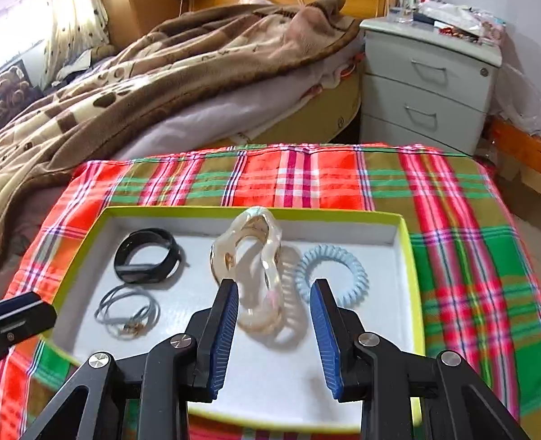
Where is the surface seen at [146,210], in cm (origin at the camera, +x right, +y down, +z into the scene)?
(-11.6, -0.9, 24.2)

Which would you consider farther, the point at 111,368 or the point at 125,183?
the point at 125,183

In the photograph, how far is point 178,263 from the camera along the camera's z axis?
0.231 m

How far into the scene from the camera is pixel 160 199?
0.954 feet

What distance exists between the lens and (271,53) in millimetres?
634

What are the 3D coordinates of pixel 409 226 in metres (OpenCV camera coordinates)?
(0.126, 0.006, 0.229)

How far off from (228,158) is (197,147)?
0.806 ft

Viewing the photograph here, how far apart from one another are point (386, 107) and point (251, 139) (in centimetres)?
44.7

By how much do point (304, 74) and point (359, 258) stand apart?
545 millimetres

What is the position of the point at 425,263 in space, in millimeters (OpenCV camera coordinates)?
(129, 36, 203)

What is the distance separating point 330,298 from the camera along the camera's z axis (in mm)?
103

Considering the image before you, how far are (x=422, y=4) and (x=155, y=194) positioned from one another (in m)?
0.961

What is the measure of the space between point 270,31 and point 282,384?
1013 millimetres

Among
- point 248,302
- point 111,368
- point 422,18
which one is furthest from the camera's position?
point 422,18

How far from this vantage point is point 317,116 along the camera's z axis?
717mm

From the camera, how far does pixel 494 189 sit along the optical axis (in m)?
0.246

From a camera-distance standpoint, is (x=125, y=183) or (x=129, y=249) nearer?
(x=129, y=249)

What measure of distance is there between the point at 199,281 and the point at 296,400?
0.119 metres

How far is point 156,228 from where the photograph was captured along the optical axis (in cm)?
25.1

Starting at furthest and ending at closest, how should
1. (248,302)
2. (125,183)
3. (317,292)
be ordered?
(125,183) > (248,302) > (317,292)

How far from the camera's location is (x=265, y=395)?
154 mm

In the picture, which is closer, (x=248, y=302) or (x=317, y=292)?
(x=317, y=292)

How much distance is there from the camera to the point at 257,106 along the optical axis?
0.556 m
